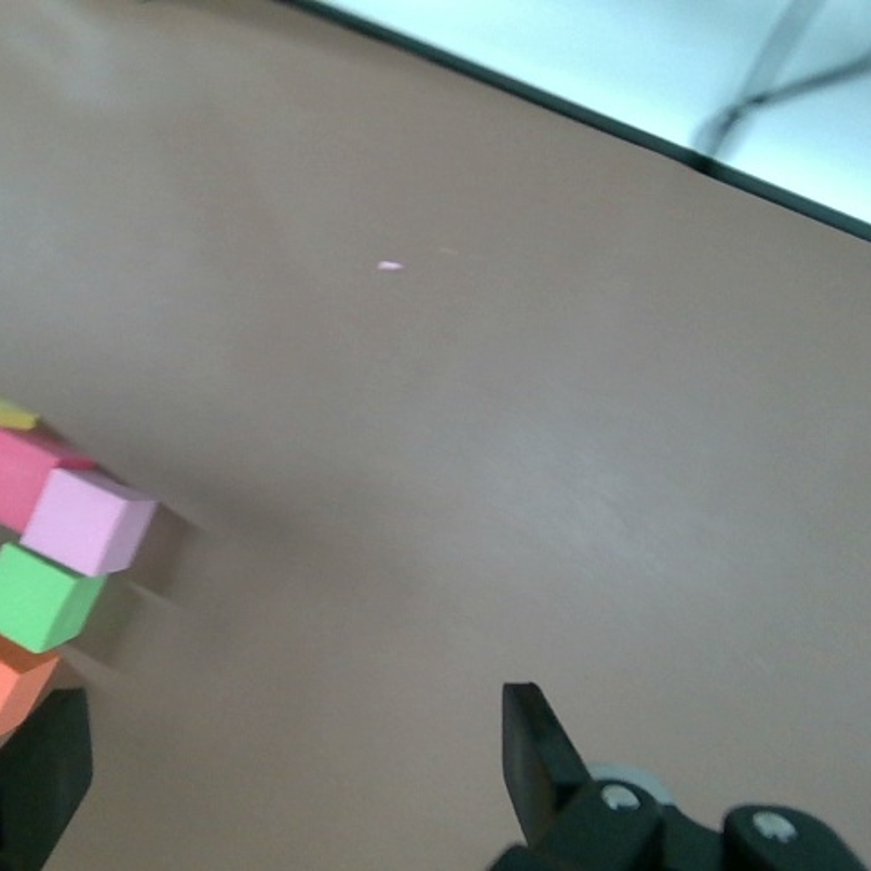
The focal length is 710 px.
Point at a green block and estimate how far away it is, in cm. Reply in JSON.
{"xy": [39, 603], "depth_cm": 49.0}
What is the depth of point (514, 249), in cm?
52.7
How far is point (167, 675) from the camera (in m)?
0.540
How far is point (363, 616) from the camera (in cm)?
52.6
